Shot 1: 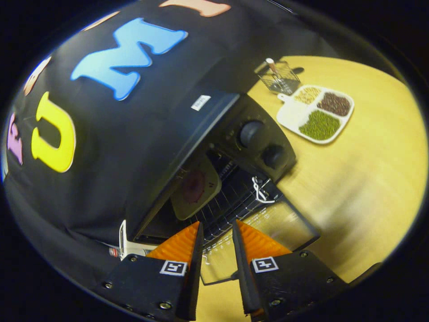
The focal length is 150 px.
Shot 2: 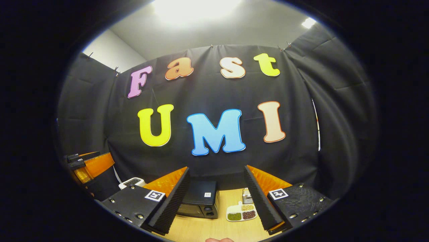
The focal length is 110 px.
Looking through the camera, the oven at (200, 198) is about 15.4 inches away.
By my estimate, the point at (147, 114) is 27.9 inches from the camera.
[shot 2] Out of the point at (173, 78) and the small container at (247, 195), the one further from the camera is the point at (173, 78).
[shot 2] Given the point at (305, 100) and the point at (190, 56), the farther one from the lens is the point at (190, 56).
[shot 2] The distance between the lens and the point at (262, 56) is 33.0 inches.
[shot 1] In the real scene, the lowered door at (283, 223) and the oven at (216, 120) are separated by 8.5 inches, point to point.
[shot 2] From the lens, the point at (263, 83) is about 29.9 inches away.
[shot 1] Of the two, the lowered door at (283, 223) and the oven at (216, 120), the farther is the lowered door.
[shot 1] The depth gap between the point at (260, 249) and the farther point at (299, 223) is 4.3 inches.
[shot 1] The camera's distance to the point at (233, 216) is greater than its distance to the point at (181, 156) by 2.6 inches.
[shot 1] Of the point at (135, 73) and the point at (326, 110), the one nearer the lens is the point at (326, 110).
